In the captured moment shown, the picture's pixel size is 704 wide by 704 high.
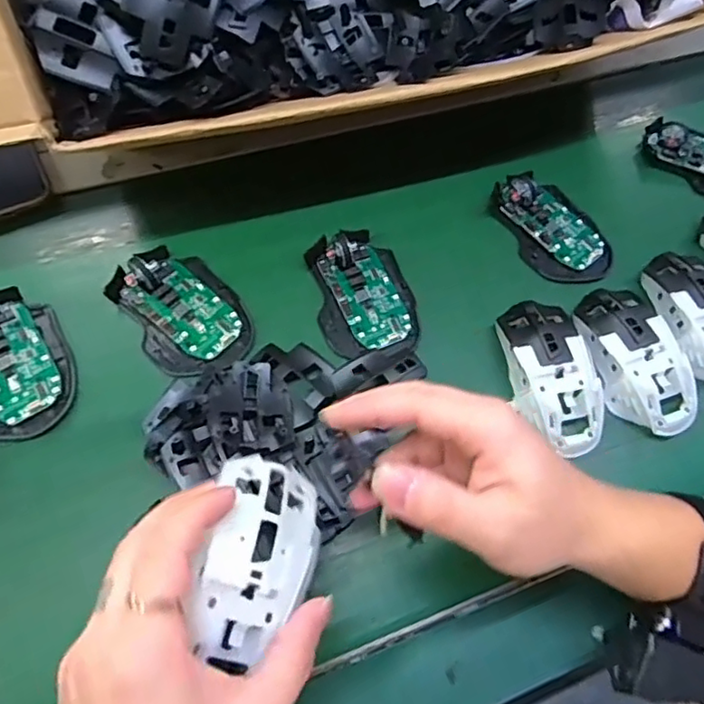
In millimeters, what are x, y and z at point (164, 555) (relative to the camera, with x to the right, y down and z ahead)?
(-76, 83, 267)

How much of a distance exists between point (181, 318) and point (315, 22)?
23.7 centimetres

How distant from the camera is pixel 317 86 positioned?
407 mm

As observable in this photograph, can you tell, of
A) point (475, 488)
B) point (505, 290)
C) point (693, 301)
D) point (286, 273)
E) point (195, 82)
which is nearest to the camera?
point (475, 488)

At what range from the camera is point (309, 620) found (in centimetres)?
30.5

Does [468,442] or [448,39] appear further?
[448,39]

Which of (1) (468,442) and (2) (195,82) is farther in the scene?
(2) (195,82)

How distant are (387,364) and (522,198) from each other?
18.8 cm

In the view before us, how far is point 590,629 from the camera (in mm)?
362

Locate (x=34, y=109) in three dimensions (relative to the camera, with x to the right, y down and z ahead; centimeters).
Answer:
(-18.3, -14.4, 35.7)

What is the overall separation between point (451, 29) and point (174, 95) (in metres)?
0.196

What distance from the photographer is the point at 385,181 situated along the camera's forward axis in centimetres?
71.4

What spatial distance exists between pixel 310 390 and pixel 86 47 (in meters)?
0.253

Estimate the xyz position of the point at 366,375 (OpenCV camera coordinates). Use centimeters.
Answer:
(1.2, 1.5, 42.4)

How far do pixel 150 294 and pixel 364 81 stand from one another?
22.1 centimetres

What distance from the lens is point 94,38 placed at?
0.357 metres

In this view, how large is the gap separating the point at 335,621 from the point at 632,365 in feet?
0.843

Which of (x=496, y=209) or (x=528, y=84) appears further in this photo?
(x=528, y=84)

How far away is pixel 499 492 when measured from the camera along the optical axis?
0.921ft

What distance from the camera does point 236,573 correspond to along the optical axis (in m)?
0.296

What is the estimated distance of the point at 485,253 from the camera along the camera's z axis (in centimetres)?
49.2

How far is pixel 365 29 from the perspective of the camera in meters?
0.412

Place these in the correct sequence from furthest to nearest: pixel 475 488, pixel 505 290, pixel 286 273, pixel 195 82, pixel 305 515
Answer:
pixel 286 273
pixel 505 290
pixel 195 82
pixel 305 515
pixel 475 488
